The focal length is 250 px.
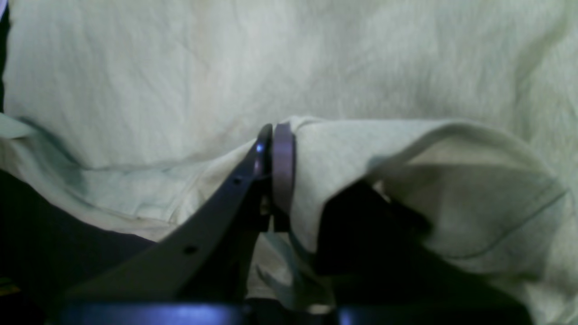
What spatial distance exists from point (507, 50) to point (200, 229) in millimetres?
139

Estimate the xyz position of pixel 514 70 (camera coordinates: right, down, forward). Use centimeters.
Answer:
(9.6, -3.9, 10.4)

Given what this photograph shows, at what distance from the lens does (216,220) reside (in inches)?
2.58

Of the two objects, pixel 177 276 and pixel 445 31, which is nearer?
pixel 177 276

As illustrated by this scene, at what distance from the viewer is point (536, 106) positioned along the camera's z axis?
10.3cm

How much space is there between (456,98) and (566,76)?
1.64 inches

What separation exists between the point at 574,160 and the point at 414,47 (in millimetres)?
80

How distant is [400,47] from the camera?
12.3cm

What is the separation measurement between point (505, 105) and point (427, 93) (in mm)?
31

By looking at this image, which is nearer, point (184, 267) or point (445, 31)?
point (184, 267)

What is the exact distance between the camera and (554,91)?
0.326 feet

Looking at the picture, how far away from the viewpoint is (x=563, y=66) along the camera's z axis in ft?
0.336

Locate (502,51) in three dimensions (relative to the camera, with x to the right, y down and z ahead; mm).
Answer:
(92, -48, 106)

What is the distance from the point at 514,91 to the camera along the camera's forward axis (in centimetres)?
10.5

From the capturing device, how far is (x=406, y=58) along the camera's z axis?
0.122m

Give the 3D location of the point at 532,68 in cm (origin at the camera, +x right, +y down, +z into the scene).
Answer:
(10.2, -4.0, 10.3)

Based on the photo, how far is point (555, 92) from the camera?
0.099 metres

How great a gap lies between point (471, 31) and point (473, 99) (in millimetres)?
31

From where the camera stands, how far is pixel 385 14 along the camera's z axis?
0.440 ft

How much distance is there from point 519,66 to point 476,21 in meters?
0.027
